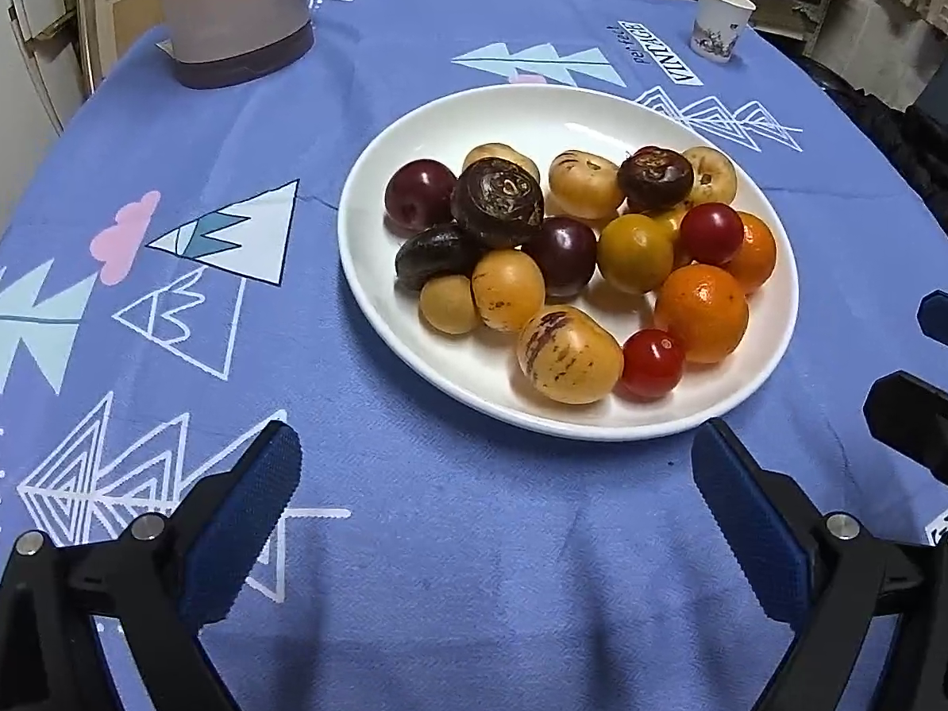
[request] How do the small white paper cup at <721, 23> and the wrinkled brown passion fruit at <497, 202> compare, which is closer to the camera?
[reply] The wrinkled brown passion fruit
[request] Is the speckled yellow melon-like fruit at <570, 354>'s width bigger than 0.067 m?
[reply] No
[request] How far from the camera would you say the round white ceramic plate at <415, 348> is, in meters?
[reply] About 0.208 m
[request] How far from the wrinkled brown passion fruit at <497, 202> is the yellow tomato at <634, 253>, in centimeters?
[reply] About 6.8 cm
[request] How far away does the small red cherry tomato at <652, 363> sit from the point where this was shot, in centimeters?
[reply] About 20.0 cm
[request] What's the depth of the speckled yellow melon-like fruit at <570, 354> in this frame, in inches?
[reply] About 7.3 in
